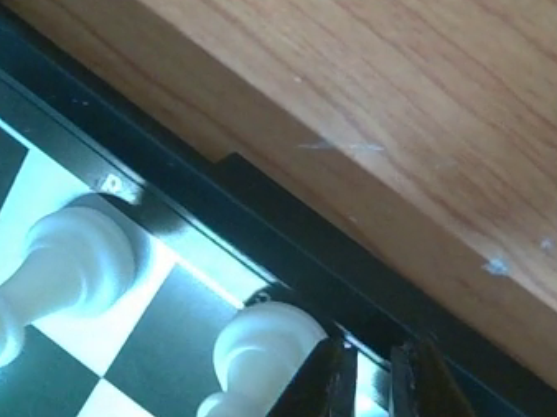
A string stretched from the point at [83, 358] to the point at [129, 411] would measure 1.3 centimeters.
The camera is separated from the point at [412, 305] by 11.0 centimeters.
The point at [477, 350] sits 10.9 centimeters from the camera.
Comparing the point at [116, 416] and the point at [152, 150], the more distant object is the point at [116, 416].
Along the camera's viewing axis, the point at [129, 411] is 13.0 centimeters out.
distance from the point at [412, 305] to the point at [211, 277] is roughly 3.4 centimeters
